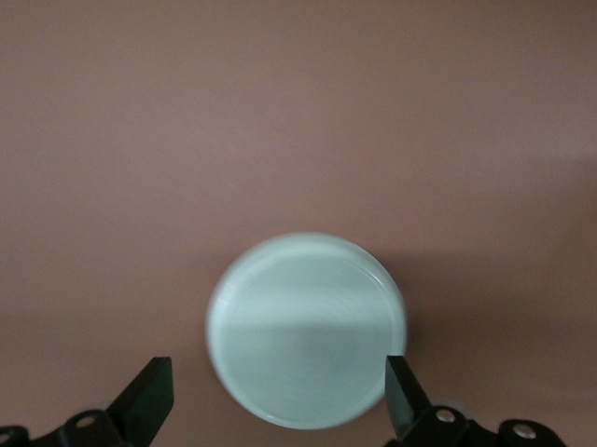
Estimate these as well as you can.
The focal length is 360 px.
(1) In this image, is the spot at pixel (198, 142) over 62cm away from the camera? True or false?
Solution: false
(2) Is the camera more than 10cm away from the spot seen at (304, 331)? True or false?
Solution: true
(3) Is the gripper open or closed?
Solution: It is open.
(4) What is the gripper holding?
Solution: The gripper doesn't appear to be holding anything.
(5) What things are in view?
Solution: A pale green round object, a brownish-pink surface and two black gripper fingers are in view.
(6) Please estimate how far the spot at pixel (140, 273) lies from the spot seen at (304, 331). Reply in plain English.
Solution: In the real scene, the spot at pixel (140, 273) and the spot seen at (304, 331) are separated by 15.6cm, point to point.
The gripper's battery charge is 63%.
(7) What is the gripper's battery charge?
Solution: 63%
